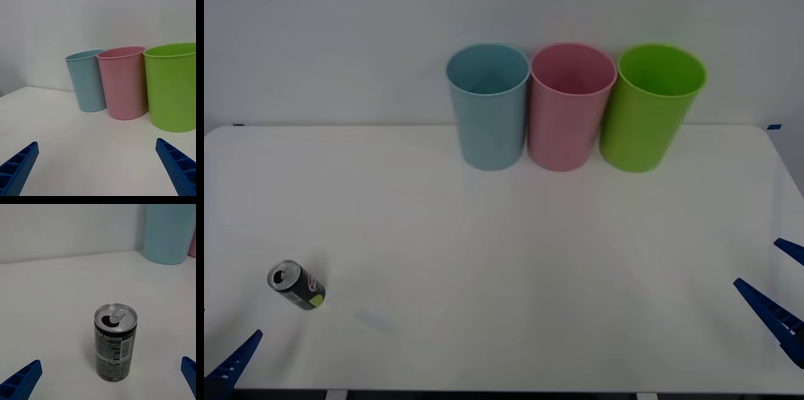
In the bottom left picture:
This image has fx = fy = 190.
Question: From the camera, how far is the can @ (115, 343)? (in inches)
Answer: 8.6 in

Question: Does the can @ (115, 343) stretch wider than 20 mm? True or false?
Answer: true

